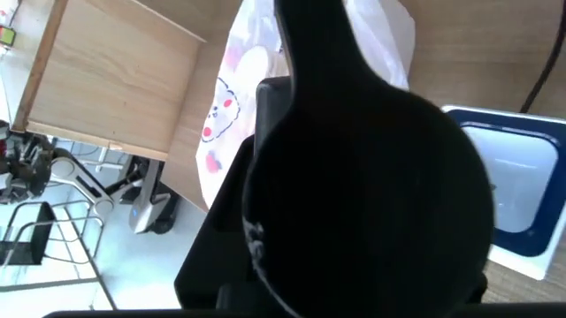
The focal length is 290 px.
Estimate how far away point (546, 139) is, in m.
0.179
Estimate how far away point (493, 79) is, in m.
0.262
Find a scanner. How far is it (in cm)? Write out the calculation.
Position in the image: (511, 191)
Edge pixels: (504, 112), (504, 265)
Span in the image = 265 − 112 = 153 px
Physical span ≈ 10.2 cm
Depth = focal length × physical span / span in the image = 290 × 10.2 / 153 = 19.3 cm
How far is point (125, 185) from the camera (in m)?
1.777
